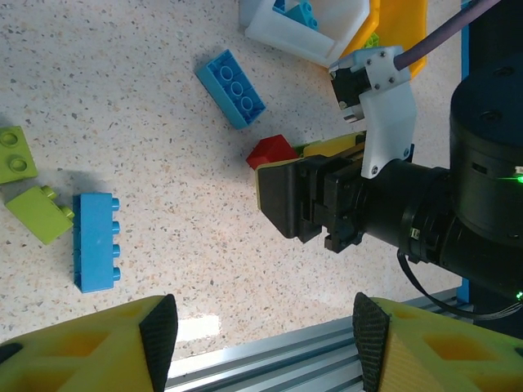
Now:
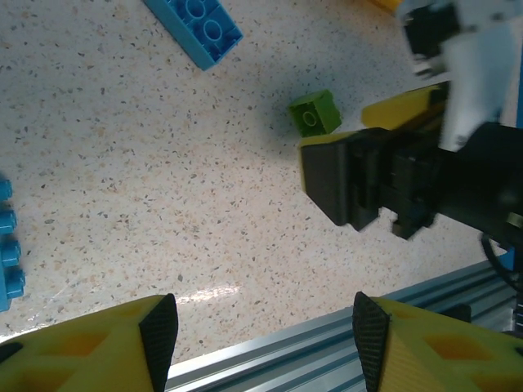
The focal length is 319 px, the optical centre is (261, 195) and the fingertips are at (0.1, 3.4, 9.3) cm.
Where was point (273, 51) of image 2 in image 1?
[282, 117]
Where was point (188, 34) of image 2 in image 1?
[231, 105]
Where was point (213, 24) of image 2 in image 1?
[247, 99]
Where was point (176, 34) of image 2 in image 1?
[221, 104]
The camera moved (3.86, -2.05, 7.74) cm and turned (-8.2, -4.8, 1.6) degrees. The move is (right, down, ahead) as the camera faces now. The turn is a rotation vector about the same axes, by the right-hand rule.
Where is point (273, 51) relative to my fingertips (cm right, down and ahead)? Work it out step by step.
In image 1: (282, 117)
Lens distortion: small
With the camera's turn undone = (282, 117) rotated by (8.2, 4.8, -1.6) degrees = (308, 65)
Parallax in x = 308 − 273 = 35 px
Pixels from centre = 308 − 261 = 47 px
Depth = (focal length × move right − pixels from centre × move ahead) / parallax = (319 × 3.86 − 47 × 7.74) / 35 = (1231.34 − 363.78) / 35 = 867.56 / 35 = 24.8 cm
Right of the camera = (x − centre x) × depth / focal length = (273 − 261) × 24.8 / 319 = 0.9 cm
Down from the camera = (y − centre y) × depth / focal length = (51 − 195) × 24.8 / 319 = -11.2 cm
From the fingertips = (right, down, depth) − fingertips = (0.9, -11.2, 24.8) − (0.1, 3.4, 9.3) = (0.8, -14.6, 15.5) cm
Would closing now pinch that exact spot? no
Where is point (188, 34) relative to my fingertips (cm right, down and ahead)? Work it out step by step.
In image 1: (231, 105)
Lens distortion: small
With the camera's turn undone = (231, 105) rotated by (8.2, 4.8, -1.6) degrees = (254, 54)
Parallax in x = 254 − 188 = 66 px
Pixels from centre = 254 − 261 = -7 px
Depth = (focal length × move right − pixels from centre × move ahead) / parallax = (319 × 3.86 − (-7) × 7.74) / 66 = (1231.34 − (-54.18)) / 66 = 1285.52 / 66 = 19.5 cm
Right of the camera = (x − centre x) × depth / focal length = (188 − 261) × 19.5 / 319 = -4.5 cm
Down from the camera = (y − centre y) × depth / focal length = (34 − 195) × 19.5 / 319 = -9.8 cm
From the fingertips = (right, down, depth) − fingertips = (-4.5, -9.8, 19.5) − (0.1, 3.4, 9.3) = (-4.6, -13.2, 10.2) cm
Would closing now pinch that exact spot? no
